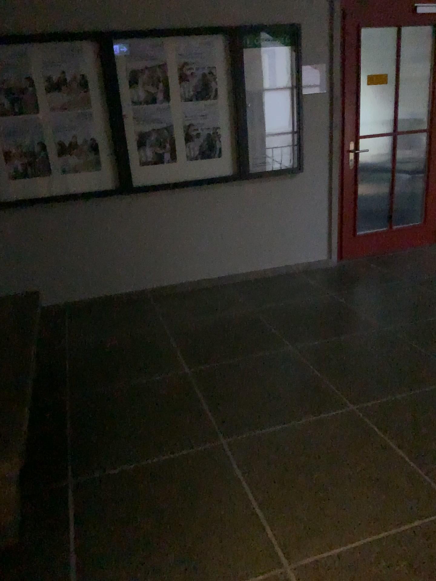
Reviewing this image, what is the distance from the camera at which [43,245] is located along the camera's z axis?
3701 millimetres

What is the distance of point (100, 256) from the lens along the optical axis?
387 centimetres

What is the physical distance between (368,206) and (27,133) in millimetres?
3120

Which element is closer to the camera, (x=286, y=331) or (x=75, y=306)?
(x=286, y=331)

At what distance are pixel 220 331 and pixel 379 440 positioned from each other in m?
1.43

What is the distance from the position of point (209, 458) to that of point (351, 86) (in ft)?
11.0

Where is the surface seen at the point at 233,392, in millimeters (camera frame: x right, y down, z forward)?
(90, 581, 2578)

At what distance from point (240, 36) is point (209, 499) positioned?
3275 millimetres

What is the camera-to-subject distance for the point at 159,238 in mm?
3971

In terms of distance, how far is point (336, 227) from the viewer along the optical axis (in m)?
4.40

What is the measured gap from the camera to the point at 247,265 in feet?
14.0

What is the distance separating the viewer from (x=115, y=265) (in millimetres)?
3928

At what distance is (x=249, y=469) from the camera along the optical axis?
79.0 inches

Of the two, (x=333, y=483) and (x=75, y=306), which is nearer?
(x=333, y=483)

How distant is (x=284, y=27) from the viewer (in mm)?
3750

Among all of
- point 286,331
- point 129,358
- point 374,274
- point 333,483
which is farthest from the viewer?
point 374,274

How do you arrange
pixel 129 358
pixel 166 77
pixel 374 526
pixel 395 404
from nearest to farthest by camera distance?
pixel 374 526
pixel 395 404
pixel 129 358
pixel 166 77

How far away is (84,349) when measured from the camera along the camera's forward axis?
3.22 m

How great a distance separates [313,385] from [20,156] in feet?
8.47

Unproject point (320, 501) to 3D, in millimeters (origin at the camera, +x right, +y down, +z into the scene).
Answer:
(388, 818, 1812)

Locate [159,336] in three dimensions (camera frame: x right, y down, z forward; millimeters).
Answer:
(-401, 357, 3326)

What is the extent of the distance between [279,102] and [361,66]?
2.93 ft

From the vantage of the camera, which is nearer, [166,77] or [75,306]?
[166,77]
